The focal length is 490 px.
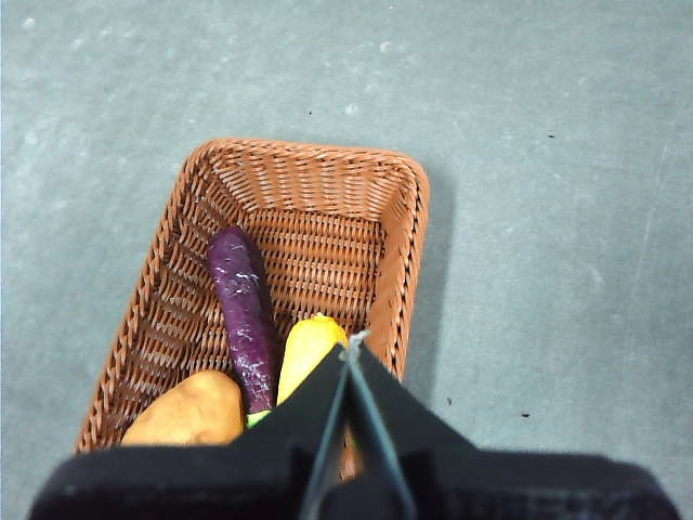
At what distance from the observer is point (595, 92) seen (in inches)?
17.78

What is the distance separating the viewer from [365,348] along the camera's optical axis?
4.73 inches

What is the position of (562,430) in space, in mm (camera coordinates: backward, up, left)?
(-340, -119, -144)

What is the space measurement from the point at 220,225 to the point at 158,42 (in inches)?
10.91

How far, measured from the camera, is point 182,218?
35.1 cm

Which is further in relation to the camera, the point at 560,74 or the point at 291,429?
the point at 560,74

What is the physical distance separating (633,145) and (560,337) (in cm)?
18.9

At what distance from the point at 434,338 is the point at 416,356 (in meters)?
0.020

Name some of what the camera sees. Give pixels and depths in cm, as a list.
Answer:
- slim dark purple eggplant (246, 314): 33.6 cm

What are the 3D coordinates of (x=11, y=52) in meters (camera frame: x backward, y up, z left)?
(-0.556, 0.236, 0.393)

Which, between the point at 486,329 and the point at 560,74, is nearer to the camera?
the point at 486,329

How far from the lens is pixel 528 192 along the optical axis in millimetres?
418

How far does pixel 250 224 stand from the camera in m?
0.418

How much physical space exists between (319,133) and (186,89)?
0.155 meters

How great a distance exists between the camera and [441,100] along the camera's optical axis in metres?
0.467

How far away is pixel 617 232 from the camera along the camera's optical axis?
1.293 ft

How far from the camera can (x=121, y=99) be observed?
1.664 ft

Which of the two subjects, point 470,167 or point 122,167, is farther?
point 122,167
